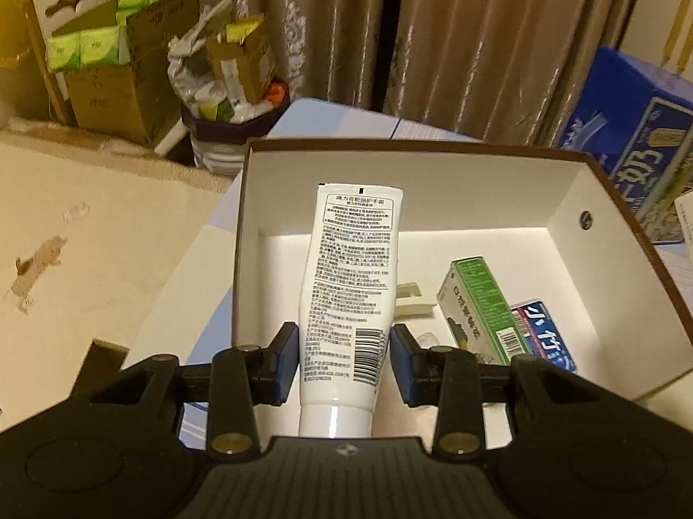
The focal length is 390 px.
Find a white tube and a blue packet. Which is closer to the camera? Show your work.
White tube: at (351, 282), depth ≈ 16.7 cm
Blue packet: at (544, 345), depth ≈ 29.3 cm
Comparison: 16.7 < 29.3
Closer to the camera: white tube
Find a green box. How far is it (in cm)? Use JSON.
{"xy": [482, 308], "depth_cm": 28.5}
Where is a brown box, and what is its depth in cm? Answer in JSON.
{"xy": [633, 241], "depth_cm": 29.1}
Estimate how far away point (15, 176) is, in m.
0.802
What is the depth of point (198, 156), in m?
1.020
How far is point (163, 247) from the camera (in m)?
0.707
